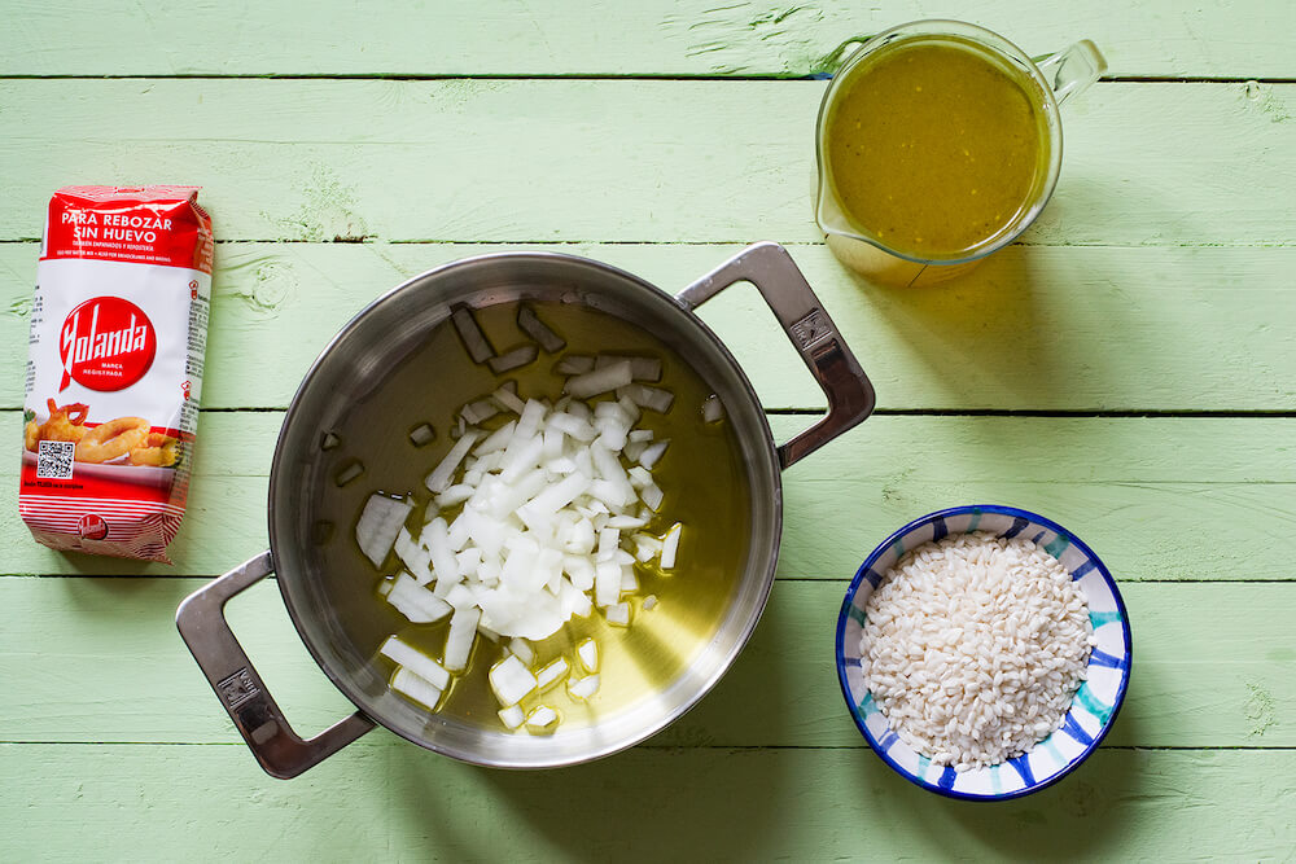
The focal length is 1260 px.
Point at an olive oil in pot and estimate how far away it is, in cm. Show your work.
Position in the image: (678, 473)
Edges: (332, 442), (736, 578)
Size in pixels = √((736 - 332)² + (578 - 442)²) = 426 px
Physical size ≈ 20.8 cm
Distance = focal length × physical size / size in pixels = 1260 × 20.8 / 426 = 61.5 cm
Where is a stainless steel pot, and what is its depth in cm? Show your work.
Position in the image: (373, 367)
Edges: (213, 683), (819, 305)
Size in pixels = √((819 - 213)² + (683 - 305)²) = 714 px
Physical size ≈ 32.5 cm
Distance = focal length × physical size / size in pixels = 1260 × 32.5 / 714 = 57.4 cm
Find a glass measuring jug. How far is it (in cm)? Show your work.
Position in the image: (937, 145)
Edges: (833, 251), (1090, 42)
Size in pixels = √((1090 - 833)² + (251 - 42)²) = 331 px
Physical size ≈ 15.5 cm
Distance = focal length × physical size / size in pixels = 1260 × 15.5 / 331 = 59.0 cm
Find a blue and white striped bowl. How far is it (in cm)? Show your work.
Position in the image: (1086, 698)
Edges: (884, 543), (1086, 755)
Size in pixels = √((1086 - 884)² + (755 - 543)²) = 293 px
Physical size ≈ 13.9 cm
Distance = focal length × physical size / size in pixels = 1260 × 13.9 / 293 = 59.8 cm
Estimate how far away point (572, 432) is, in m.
0.61
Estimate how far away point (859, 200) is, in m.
0.59
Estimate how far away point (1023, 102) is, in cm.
59.3
